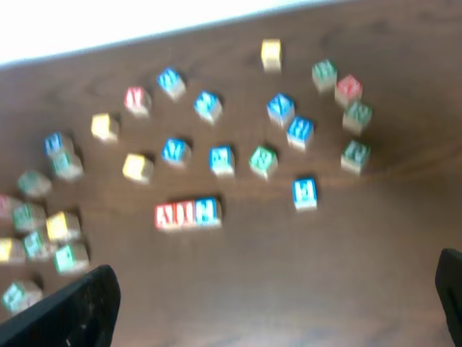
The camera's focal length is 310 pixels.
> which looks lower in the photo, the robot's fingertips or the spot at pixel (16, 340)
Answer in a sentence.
The spot at pixel (16, 340) is lower in the photo.
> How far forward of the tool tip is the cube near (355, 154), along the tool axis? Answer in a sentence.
Ignoring sideways offset, the cube near (355, 154) is ahead of the fingertips along the gripper's axis by 326mm.
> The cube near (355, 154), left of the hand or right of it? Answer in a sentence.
To center on the cube near (355, 154), the arm must translate right.
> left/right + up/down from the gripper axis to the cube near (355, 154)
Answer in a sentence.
In the gripper frame, pointing the fingers straight at the cube near (355, 154) calls for a shift of 116mm right and 84mm down.
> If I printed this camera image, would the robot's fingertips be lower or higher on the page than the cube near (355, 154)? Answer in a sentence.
The robot's fingertips are lower in the camera image.
